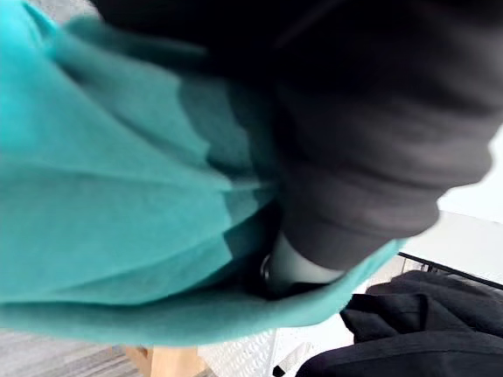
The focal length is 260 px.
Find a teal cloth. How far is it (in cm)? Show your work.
Position in the image: (138, 186)
Edge pixels: (200, 48), (200, 344)
Size in the image = 344 - 48 = 296 px
Actual size: about 9.1 cm
Depth = focal length * actual size / size in the image = 260 * 9.1 / 296 = 8.0 cm
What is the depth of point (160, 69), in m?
0.078
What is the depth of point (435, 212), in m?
0.074
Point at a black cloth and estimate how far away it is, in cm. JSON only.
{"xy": [395, 86], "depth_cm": 5.4}
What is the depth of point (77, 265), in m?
0.080
